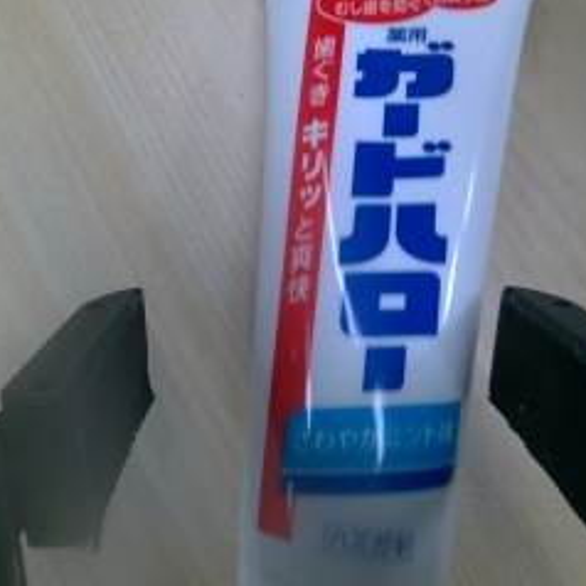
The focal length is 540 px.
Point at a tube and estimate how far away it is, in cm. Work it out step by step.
Position in the image: (380, 269)
Edges: (257, 284), (481, 295)
Apparent size = √((481 − 257)² + (295 − 284)²) = 224 px
Physical size ≈ 4.1 cm
Distance = focal length × physical size / apparent size = 540 × 4.1 / 224 = 9.9 cm
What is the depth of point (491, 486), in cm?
12.8
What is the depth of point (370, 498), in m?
0.092
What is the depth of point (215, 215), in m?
0.128
